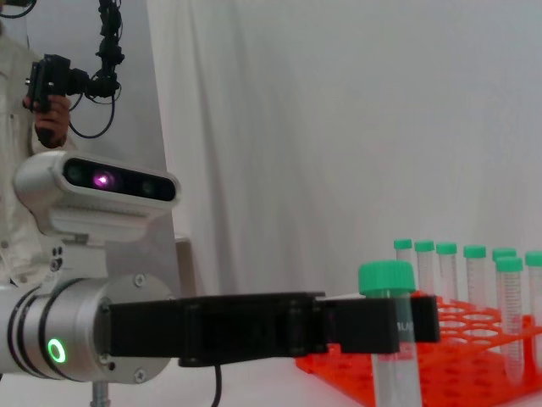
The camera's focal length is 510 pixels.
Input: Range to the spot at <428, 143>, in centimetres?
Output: Approx. 75.5 centimetres.
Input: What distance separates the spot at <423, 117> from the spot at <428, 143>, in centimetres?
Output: Approx. 4.0 centimetres.
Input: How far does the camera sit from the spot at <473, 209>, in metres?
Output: Approx. 0.697 metres.
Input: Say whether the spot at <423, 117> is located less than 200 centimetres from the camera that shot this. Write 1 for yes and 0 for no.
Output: 1
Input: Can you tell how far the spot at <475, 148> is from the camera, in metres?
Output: Approx. 0.689 metres.
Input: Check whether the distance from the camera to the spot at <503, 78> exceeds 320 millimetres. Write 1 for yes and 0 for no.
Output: 1
